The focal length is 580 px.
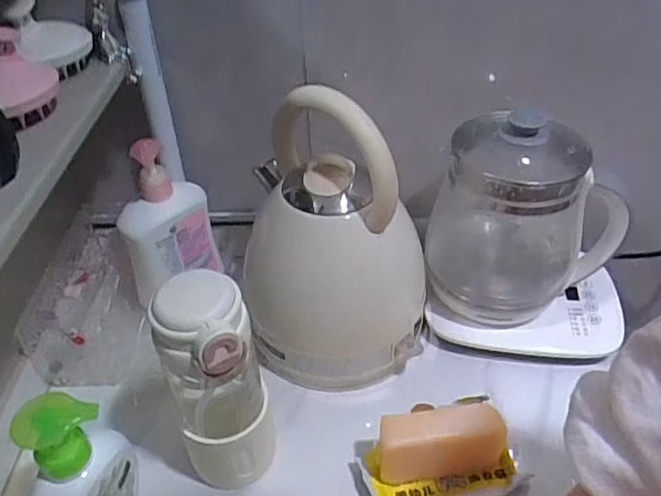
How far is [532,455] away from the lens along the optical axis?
519 millimetres

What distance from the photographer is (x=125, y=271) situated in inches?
25.05

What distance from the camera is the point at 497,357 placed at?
606mm

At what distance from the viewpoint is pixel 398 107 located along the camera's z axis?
0.794 metres

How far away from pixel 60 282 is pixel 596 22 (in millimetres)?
619

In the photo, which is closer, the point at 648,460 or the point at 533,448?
the point at 648,460

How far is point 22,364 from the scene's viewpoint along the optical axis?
55.4cm

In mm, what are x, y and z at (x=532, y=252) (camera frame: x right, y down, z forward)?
(205, 4, 586)

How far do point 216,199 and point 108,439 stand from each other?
0.968ft

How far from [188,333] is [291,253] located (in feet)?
0.558

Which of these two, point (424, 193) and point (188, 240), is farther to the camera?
point (424, 193)

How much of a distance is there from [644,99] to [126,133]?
56.5 cm

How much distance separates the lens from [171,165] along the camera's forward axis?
0.636 metres

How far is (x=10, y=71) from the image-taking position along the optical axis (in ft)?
1.433

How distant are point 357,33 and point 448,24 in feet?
0.291

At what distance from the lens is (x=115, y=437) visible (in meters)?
0.481

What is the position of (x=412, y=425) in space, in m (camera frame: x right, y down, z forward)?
(0.068, 0.146, 0.477)

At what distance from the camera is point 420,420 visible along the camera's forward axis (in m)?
0.484

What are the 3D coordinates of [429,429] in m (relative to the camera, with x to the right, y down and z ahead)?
(0.081, 0.149, 0.475)

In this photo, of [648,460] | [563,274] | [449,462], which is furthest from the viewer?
[563,274]

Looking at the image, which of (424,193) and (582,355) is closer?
(582,355)

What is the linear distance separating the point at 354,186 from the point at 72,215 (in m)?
0.337

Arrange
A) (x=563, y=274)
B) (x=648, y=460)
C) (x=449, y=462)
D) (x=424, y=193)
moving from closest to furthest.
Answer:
(x=648, y=460) → (x=449, y=462) → (x=563, y=274) → (x=424, y=193)
